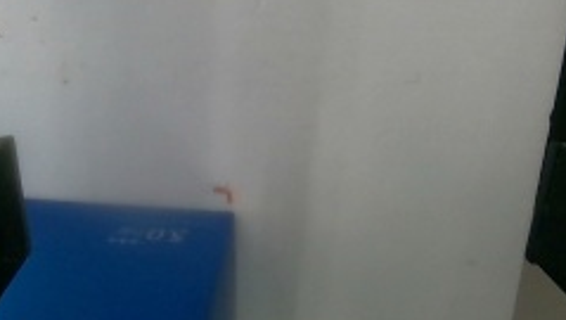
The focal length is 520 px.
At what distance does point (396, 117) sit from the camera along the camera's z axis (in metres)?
0.239

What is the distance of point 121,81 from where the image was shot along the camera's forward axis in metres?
0.235

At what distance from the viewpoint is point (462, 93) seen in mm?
235

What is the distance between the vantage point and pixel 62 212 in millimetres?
245

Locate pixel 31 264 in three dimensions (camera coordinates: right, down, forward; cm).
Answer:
(-10.3, 4.3, 20.2)

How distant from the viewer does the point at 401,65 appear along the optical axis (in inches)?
9.10

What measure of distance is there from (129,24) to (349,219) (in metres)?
0.140

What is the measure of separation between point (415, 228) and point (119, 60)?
0.534 feet

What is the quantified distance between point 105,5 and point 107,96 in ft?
0.138

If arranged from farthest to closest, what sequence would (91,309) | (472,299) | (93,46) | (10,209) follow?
(472,299) → (93,46) → (91,309) → (10,209)

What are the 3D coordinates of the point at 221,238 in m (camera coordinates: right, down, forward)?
(-0.028, 0.035, 0.232)

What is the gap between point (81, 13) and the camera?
0.224 m

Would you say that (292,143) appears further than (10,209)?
Yes

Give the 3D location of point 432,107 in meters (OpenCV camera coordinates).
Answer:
(0.066, -0.024, 0.238)

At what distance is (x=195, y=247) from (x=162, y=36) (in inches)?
3.76

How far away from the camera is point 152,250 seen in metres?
0.219

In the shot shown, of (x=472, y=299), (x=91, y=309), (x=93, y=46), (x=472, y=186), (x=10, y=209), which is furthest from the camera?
(x=472, y=299)

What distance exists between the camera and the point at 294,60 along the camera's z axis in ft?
0.756

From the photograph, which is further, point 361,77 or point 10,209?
point 361,77

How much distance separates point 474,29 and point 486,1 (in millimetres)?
12

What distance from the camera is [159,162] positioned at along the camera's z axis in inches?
9.80

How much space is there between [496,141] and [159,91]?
15.5cm

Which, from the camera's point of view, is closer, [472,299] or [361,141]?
[361,141]
